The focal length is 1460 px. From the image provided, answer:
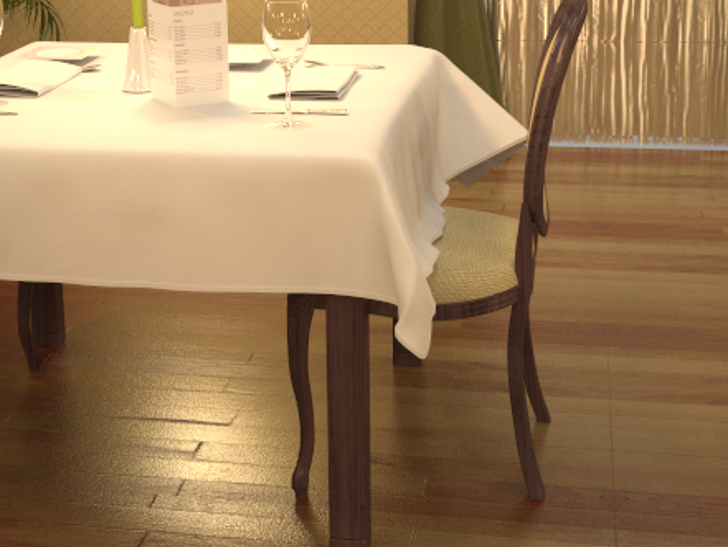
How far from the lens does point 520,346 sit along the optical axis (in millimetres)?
2862

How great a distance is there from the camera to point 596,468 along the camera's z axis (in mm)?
3044

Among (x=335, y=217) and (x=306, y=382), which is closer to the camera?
(x=335, y=217)

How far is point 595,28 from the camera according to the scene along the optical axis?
558 centimetres

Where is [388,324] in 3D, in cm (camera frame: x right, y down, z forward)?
(6, 13, 383)

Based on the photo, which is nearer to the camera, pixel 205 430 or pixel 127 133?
pixel 127 133

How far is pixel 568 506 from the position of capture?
2888 millimetres

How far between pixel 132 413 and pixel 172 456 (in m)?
0.25

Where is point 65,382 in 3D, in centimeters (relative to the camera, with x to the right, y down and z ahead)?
(-71, 26, 346)

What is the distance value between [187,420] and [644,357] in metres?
1.13

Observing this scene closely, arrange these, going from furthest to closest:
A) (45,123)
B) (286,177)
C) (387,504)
(387,504), (45,123), (286,177)

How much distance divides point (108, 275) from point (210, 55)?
1.70ft

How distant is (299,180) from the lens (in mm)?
2440

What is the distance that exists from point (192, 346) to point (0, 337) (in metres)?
0.50

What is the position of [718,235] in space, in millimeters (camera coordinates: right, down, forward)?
(1080, -121, 4563)

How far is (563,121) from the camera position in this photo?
5699 mm

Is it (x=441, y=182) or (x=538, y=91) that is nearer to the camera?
(x=538, y=91)

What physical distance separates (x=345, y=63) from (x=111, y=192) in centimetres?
90

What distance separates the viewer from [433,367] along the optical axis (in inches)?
140

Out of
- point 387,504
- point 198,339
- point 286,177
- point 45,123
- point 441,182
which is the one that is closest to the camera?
point 286,177

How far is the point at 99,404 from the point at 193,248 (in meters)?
0.97

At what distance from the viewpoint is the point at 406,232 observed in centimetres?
243

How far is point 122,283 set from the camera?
2.54 metres
